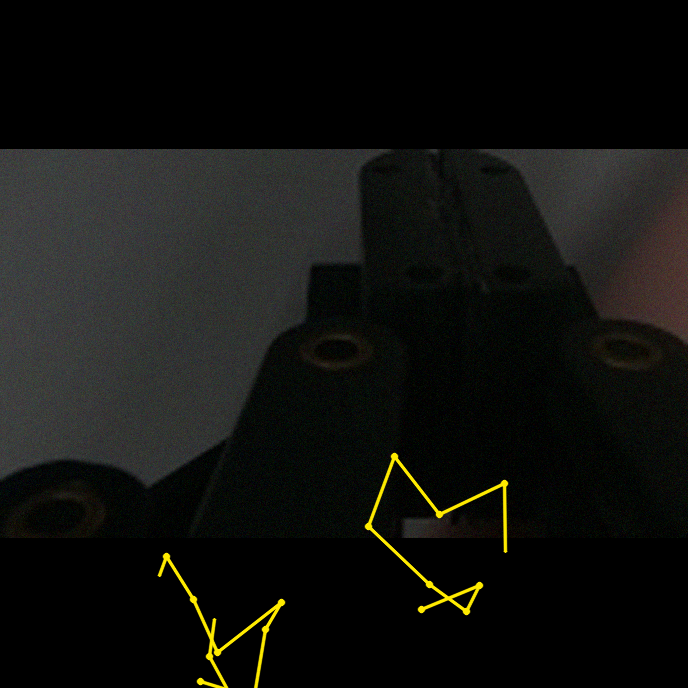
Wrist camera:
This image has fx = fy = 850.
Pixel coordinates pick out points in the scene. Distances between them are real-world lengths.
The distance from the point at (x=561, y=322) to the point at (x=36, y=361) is 3.5 in.
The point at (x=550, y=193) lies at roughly 4.7 in from the camera.
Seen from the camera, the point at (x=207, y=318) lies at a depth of 5.0 in.
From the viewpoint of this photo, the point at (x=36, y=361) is 5.3 in away.
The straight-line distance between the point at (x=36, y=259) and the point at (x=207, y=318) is 1.2 in.
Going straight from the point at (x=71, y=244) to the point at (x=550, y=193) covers 2.9 in.
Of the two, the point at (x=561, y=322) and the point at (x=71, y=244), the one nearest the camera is the point at (x=561, y=322).
